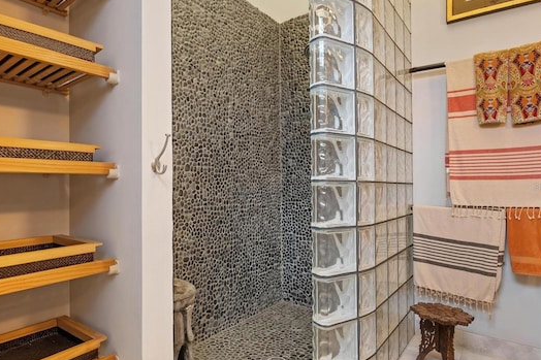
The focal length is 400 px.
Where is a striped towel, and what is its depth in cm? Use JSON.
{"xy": [458, 255], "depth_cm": 209.6}
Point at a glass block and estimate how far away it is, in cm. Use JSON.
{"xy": [335, 347], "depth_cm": 151.3}
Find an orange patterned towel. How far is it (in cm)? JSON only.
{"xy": [513, 85], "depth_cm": 194.3}
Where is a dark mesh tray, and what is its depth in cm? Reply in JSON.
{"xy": [4, 270], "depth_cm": 120.0}
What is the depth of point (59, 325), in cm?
159.3
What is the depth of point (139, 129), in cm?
133.3
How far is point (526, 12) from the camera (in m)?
1.978
